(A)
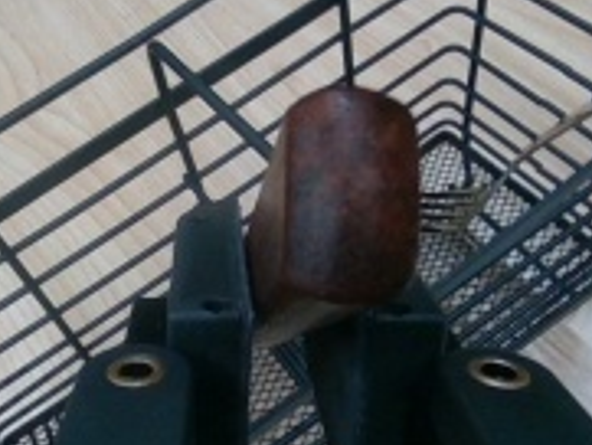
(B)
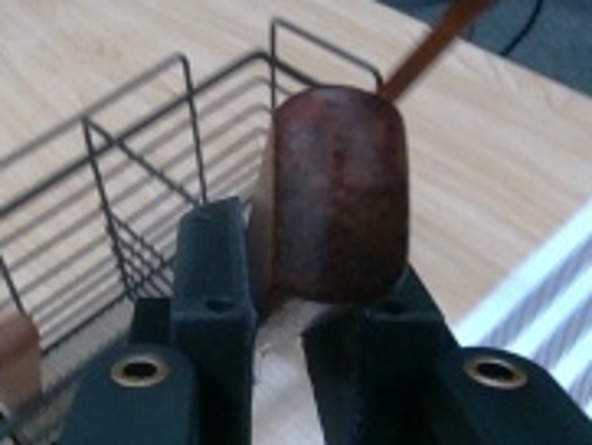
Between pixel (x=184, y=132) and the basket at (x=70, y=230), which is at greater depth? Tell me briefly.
Pixel (x=184, y=132) is the more distant one.
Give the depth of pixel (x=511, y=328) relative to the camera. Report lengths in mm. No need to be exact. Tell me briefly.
Pixel (x=511, y=328) sits about 395 millimeters away.
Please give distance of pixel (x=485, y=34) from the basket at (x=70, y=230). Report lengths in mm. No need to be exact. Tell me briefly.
I get 1398 millimeters.
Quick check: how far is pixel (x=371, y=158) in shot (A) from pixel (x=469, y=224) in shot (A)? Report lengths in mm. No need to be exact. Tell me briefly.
I get 226 millimeters.
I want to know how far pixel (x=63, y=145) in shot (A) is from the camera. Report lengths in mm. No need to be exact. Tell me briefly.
Depth: 350 millimeters.
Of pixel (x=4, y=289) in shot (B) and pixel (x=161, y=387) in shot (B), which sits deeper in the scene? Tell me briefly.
The farther one is pixel (x=4, y=289) in shot (B).
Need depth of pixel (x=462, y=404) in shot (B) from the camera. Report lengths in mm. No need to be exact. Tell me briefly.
About 70 millimeters from the camera.
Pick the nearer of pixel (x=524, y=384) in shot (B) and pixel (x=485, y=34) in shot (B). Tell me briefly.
Pixel (x=524, y=384) in shot (B).
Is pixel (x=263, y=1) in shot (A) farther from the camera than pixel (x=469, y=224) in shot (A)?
Yep
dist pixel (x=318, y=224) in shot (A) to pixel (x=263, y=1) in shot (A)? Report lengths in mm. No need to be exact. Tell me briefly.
Close to 341 millimeters.
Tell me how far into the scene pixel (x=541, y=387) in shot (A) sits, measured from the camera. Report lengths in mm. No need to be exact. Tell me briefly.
Maybe 72 millimeters.
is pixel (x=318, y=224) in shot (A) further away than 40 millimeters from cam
Yep
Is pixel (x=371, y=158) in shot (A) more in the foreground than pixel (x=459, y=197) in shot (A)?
Yep
